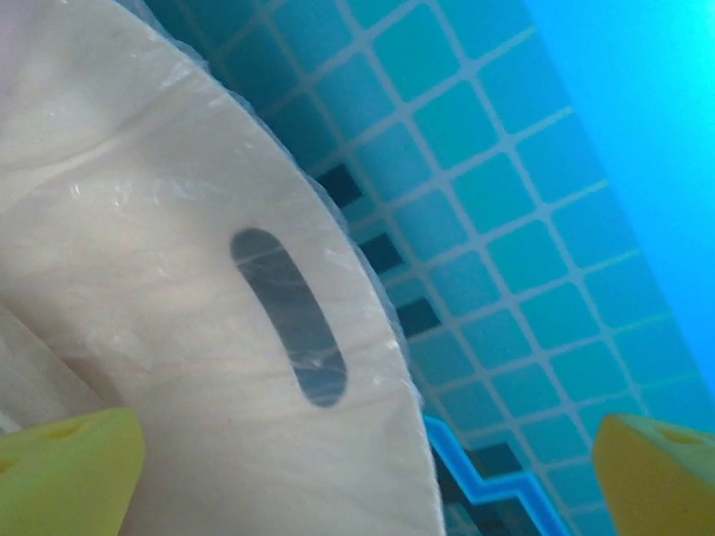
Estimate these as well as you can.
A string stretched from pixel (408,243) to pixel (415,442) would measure 105 mm.
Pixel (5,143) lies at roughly 158 mm from the camera.
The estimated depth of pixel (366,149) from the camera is 233 mm.
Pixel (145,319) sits 218 mm from the camera.
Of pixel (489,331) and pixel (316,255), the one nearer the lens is pixel (316,255).
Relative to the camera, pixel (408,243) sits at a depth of 248 mm.
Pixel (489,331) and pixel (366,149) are 120 mm apart.
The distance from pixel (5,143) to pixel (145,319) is 93 mm.
